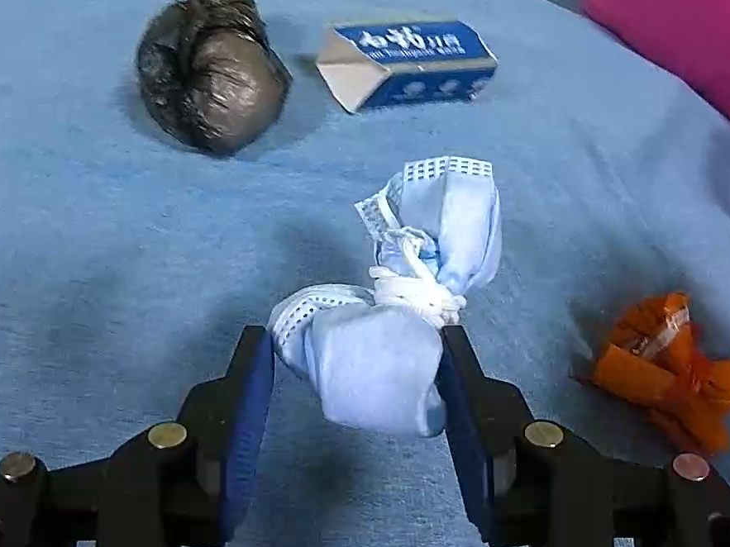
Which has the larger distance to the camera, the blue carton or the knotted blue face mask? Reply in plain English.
Of the blue carton and the knotted blue face mask, the one sitting further away is the blue carton.

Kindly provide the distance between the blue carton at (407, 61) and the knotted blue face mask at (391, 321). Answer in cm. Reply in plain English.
The estimated distance from the knotted blue face mask to the blue carton is 18.1 cm.

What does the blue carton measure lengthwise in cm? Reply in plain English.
The span of the blue carton along its longest direction is 10.5 cm.

